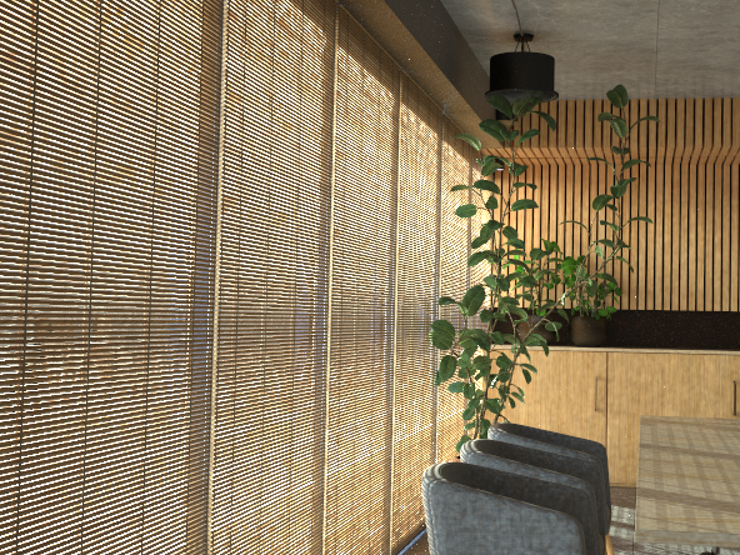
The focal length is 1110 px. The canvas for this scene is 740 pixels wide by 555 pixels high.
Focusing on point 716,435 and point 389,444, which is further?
point 389,444

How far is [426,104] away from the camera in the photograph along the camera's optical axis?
7.74 meters

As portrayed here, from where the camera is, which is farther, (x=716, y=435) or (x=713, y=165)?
(x=713, y=165)

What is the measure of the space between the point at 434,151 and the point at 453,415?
224 cm

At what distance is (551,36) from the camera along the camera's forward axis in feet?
25.1

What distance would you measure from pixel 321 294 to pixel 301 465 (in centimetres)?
81

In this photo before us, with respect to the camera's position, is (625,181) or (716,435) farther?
(625,181)

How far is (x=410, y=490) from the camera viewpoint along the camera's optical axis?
737 cm

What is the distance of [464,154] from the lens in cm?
932

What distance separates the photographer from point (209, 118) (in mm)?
3952

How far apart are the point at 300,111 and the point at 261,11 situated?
0.61 metres

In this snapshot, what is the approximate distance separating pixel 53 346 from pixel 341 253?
279 cm

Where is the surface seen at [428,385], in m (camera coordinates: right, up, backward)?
(0.42, -0.77, -7.92)

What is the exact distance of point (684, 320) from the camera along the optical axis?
10764 millimetres

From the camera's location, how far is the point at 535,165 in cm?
1098

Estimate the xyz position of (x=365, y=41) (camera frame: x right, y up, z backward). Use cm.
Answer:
(-2, 129, -605)

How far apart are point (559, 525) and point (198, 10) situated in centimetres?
218

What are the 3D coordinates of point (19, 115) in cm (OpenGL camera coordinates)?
(-86, 40, -279)

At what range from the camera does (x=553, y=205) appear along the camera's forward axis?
35.9 feet

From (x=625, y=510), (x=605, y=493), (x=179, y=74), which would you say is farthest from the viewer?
(x=625, y=510)

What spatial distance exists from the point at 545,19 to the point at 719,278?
14.2ft

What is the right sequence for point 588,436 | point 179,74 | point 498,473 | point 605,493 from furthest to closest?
1. point 588,436
2. point 605,493
3. point 498,473
4. point 179,74

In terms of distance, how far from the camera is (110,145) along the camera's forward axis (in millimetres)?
3247
